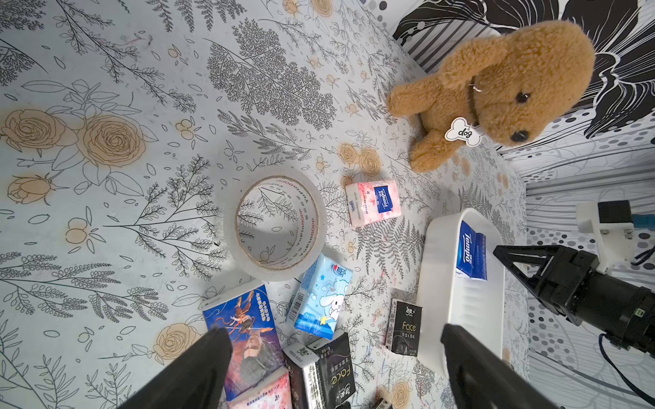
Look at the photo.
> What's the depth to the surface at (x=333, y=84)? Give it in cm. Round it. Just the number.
32
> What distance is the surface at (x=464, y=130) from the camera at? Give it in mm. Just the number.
334
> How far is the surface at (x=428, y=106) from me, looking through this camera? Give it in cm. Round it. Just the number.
36
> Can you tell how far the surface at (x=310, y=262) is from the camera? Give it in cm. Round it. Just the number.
22
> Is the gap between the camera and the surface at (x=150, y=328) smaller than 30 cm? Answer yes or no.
Yes.
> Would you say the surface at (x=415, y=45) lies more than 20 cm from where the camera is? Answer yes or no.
Yes.
